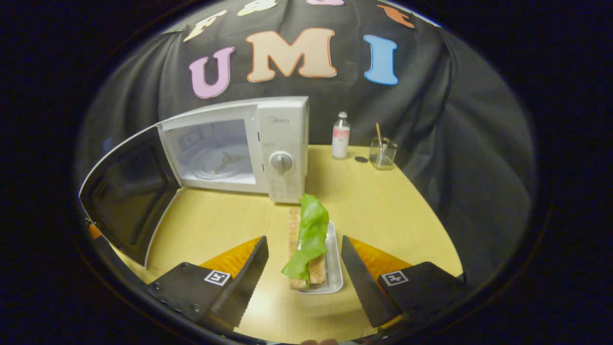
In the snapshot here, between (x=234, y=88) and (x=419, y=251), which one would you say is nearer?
(x=419, y=251)

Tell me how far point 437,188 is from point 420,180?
5.32 inches

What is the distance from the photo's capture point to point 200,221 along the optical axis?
0.306 meters

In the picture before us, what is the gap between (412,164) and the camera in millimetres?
741

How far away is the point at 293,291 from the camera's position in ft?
0.635

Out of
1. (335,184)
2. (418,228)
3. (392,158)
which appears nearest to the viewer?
(418,228)

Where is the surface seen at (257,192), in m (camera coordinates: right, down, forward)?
(-0.142, 0.053, 0.415)

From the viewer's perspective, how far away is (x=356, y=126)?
642mm

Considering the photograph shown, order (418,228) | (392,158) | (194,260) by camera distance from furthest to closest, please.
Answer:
1. (392,158)
2. (418,228)
3. (194,260)

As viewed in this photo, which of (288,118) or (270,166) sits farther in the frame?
(270,166)

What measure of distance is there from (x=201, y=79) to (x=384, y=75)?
0.849 m

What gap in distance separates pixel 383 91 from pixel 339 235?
25.96 inches

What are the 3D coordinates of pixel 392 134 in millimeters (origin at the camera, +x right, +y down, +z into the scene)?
(421, -233, 656)

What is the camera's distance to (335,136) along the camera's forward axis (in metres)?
0.541

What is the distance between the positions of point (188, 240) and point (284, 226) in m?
0.244

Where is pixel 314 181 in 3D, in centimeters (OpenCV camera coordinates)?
(2.0, 1.9, 46.7)

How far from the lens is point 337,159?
0.589 m

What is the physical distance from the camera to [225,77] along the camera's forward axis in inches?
18.89

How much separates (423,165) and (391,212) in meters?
0.600

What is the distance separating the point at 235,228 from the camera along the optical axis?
1.005 feet

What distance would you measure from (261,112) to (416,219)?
0.458m

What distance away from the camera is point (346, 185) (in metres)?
0.454

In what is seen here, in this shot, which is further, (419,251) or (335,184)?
(335,184)
